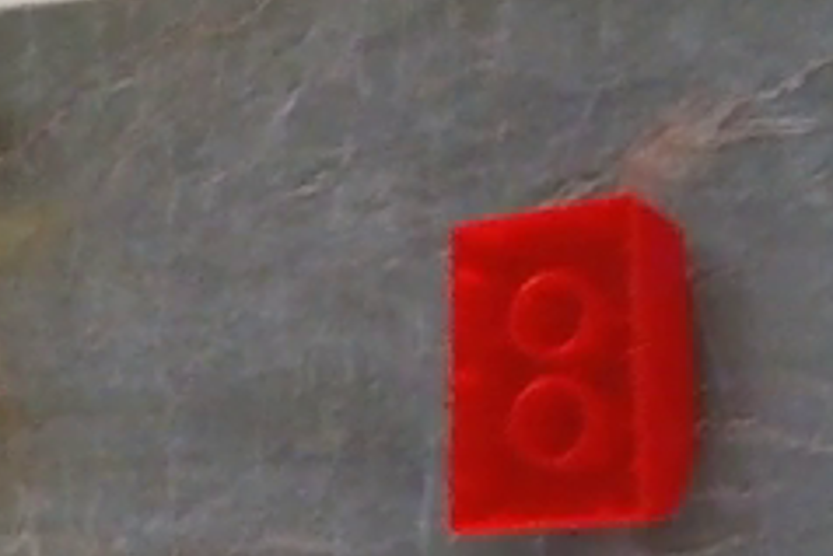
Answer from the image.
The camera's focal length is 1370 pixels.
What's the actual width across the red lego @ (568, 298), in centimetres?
About 3.7 centimeters.
